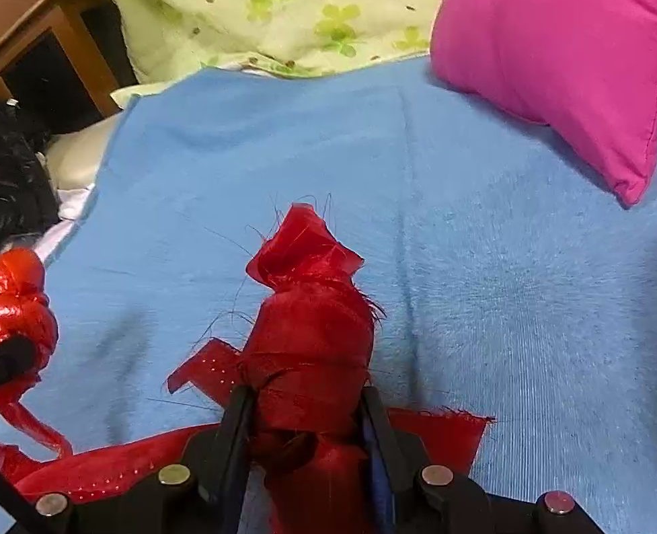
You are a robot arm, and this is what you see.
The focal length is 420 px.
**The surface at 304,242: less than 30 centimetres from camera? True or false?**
True

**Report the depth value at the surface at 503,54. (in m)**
Around 0.309 metres

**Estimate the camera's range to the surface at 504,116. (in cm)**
Around 36.7 centimetres

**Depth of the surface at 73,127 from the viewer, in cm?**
Around 94.1 centimetres

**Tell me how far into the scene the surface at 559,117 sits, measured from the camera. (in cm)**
Around 27.5 centimetres

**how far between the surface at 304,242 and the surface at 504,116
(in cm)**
Around 32.7 centimetres

